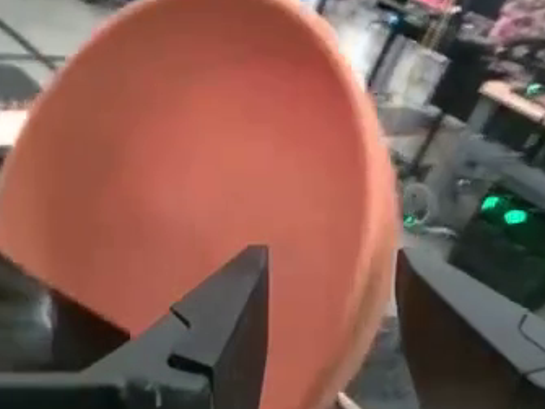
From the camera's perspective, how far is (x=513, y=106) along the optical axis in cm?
238.6

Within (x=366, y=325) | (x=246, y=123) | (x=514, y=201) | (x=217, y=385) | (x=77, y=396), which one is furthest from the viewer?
(x=514, y=201)

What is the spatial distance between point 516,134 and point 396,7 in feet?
3.238

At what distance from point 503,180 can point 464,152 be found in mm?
301

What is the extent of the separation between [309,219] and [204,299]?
7.5 cm

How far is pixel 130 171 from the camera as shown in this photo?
20.3 centimetres

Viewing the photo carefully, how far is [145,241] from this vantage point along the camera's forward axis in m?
0.200

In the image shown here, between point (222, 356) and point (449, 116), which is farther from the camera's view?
point (449, 116)

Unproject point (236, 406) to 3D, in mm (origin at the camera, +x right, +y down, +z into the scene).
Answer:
(-5, 29, 76)

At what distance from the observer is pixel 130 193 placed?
0.204 metres

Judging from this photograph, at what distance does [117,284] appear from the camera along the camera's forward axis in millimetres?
201

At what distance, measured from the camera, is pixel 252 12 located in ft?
0.503

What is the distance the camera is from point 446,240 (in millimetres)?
2661

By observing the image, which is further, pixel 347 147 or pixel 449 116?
pixel 449 116

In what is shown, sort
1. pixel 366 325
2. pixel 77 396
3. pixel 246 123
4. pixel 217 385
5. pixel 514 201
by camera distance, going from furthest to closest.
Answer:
pixel 514 201 > pixel 246 123 > pixel 366 325 > pixel 217 385 > pixel 77 396

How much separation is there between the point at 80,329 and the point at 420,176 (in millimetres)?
2964

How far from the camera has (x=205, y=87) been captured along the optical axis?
18.3 cm

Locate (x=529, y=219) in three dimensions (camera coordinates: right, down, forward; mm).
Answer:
(1139, 64, 2306)

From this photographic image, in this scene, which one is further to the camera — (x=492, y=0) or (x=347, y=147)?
(x=492, y=0)

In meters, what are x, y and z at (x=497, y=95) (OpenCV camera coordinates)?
(1.058, -0.514, 2.428)

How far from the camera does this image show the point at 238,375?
0.076 m

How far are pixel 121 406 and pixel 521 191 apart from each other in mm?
2588

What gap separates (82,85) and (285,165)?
0.086 meters
